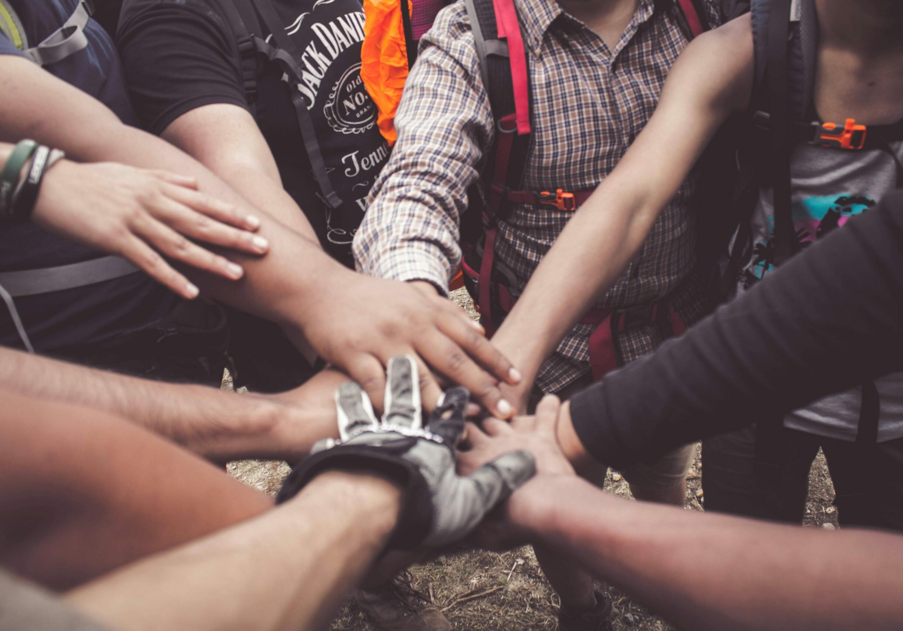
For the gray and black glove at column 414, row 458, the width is 4.4 in.
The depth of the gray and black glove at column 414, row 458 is 19.1 in.
